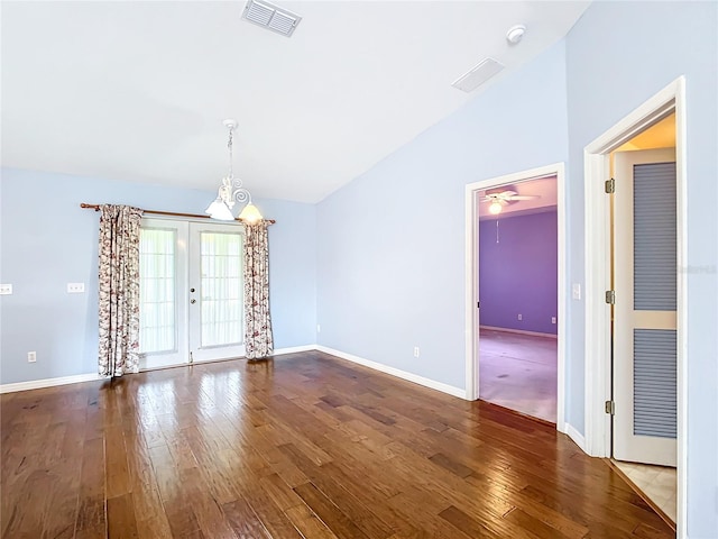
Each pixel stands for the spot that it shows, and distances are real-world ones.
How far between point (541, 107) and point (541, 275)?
17.5 ft

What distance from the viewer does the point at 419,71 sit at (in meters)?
3.15

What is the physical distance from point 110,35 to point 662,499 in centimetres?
458

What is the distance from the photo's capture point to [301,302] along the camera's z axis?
6.24 metres

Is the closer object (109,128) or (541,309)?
(109,128)

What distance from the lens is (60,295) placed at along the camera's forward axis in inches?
173

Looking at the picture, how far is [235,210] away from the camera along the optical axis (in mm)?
5555

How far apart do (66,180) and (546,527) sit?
5.85 m

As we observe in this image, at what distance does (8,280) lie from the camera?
4117 mm

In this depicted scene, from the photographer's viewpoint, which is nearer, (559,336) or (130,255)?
(559,336)

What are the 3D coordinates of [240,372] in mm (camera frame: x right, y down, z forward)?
(-1639, 1422, 4895)

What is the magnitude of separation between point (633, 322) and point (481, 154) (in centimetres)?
202

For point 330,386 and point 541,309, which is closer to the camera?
point 330,386

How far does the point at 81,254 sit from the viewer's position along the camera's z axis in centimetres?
451

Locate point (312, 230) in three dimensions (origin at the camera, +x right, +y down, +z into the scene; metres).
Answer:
(-0.84, -0.70, 6.39)

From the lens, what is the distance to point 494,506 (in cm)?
197

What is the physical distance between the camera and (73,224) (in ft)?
14.7

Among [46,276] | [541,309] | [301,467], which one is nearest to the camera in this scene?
[301,467]

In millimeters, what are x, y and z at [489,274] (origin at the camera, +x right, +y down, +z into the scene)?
(3196, 123, 8641)

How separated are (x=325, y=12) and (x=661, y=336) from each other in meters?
3.19

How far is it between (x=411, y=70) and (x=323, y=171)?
226 cm

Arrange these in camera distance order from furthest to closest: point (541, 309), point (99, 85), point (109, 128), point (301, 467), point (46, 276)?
point (541, 309)
point (46, 276)
point (109, 128)
point (99, 85)
point (301, 467)

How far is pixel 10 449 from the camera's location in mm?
2703
